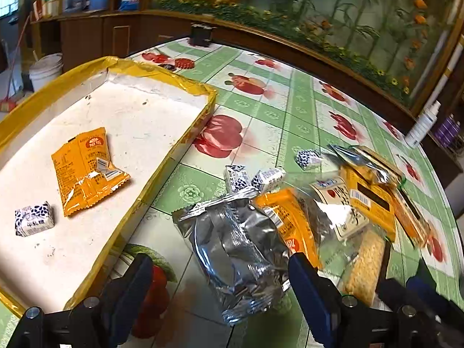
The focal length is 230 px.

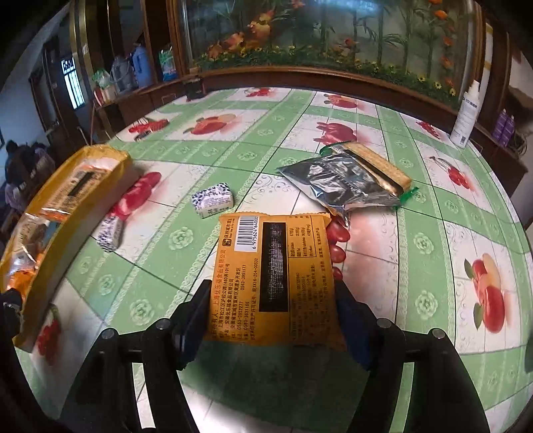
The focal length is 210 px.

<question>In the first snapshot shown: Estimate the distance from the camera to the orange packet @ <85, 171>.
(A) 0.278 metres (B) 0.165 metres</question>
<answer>B</answer>
